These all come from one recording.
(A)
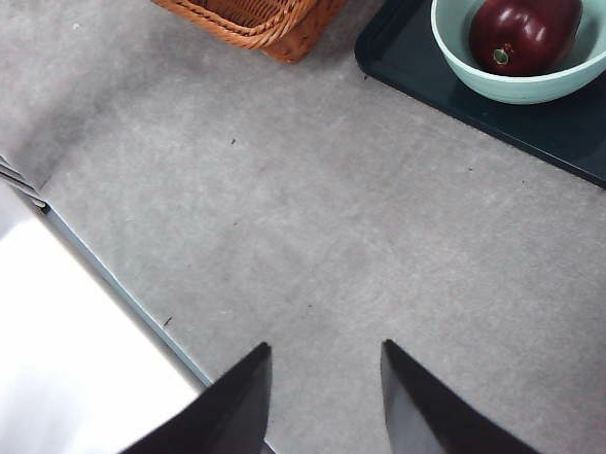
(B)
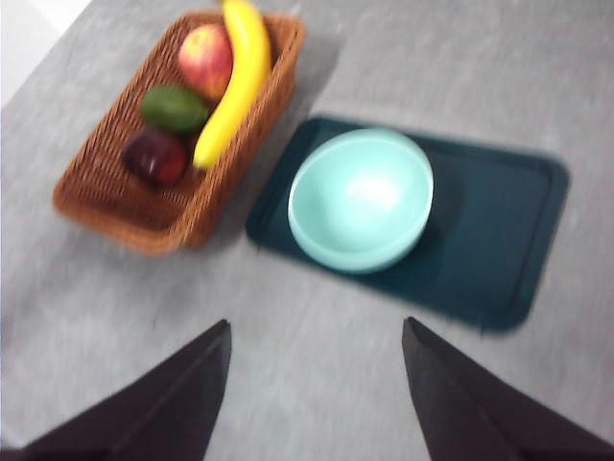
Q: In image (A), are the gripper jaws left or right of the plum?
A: left
